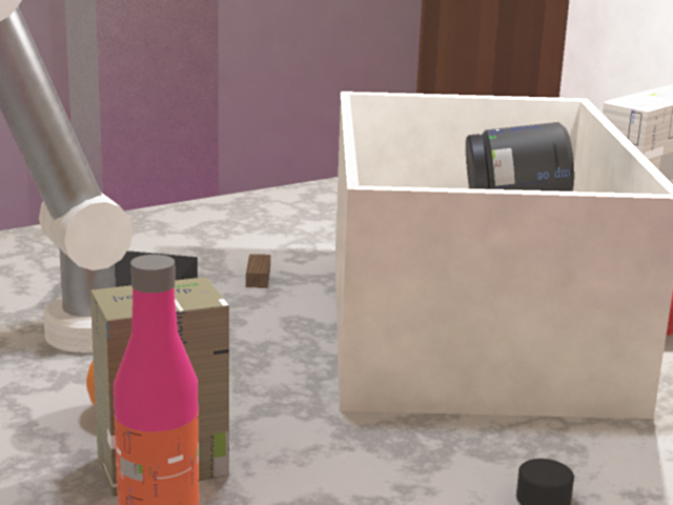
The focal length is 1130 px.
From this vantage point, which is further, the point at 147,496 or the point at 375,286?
the point at 375,286

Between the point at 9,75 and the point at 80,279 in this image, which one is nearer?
the point at 9,75

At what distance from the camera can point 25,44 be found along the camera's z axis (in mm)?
1052

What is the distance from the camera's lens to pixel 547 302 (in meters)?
1.036

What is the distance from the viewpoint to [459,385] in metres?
1.065

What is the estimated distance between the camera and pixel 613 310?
1.040m

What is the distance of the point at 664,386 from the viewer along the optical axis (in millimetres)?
1144

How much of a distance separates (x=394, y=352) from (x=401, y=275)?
0.078 meters

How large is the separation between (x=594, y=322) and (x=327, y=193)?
741mm

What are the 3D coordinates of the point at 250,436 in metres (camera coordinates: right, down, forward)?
(-0.078, 0.166, 1.023)

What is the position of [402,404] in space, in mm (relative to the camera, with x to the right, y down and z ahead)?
(62, 144, 1071)

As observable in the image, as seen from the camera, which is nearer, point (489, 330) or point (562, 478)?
point (562, 478)

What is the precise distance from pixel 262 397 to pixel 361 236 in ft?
0.651

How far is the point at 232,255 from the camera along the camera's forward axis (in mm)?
1458

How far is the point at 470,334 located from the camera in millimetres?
1046

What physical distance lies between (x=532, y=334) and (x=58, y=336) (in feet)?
1.585

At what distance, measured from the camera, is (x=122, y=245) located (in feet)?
3.783
